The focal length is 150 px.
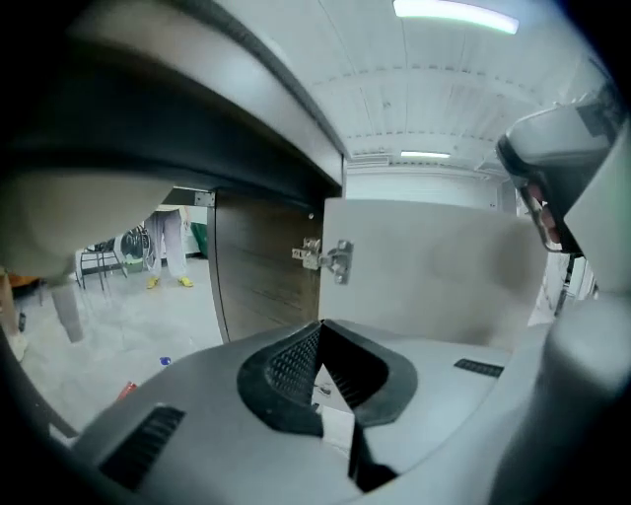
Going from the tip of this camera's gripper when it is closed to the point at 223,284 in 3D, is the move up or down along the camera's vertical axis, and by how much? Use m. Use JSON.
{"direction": "down", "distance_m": 0.067}

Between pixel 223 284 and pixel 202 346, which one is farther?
pixel 202 346

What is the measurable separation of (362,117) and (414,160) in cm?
239.4

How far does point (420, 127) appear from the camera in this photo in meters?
2.182

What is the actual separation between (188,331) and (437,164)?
591.0 cm

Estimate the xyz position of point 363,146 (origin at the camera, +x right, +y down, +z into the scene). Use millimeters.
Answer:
(1092, -2456, 3076)

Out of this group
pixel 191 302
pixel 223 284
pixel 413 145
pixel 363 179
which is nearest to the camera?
pixel 223 284

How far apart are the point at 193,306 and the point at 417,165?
5.750 meters

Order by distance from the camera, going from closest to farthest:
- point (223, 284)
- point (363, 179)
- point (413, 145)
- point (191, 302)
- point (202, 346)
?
point (223, 284) → point (202, 346) → point (191, 302) → point (413, 145) → point (363, 179)

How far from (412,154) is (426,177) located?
143.4 centimetres

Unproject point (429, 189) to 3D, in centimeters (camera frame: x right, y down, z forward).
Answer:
(334.2, -176.7, 367.5)

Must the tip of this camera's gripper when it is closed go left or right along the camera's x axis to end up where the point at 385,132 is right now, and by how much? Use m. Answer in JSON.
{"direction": "right", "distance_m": 1.502}

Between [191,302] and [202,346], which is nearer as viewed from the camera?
[202,346]

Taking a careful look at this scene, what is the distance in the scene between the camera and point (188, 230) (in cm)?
220.3

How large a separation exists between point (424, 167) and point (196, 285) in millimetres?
5575

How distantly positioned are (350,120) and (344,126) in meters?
0.240

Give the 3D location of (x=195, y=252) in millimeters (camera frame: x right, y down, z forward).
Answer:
(-2327, 81, 2377)

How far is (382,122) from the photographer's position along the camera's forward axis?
2.329m

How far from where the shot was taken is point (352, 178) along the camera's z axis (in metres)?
4.656

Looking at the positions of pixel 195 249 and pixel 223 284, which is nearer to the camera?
pixel 223 284

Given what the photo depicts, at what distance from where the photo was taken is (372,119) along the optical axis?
7.496ft

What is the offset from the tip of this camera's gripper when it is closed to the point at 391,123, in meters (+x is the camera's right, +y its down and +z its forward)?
(1.489, -2.582, 2.181)

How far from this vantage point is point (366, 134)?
283.8cm

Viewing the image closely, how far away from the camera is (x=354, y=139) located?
303.3 centimetres

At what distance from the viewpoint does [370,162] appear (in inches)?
145.59

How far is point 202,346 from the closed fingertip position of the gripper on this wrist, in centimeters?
92.7

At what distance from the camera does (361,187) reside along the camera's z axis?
4.582 metres
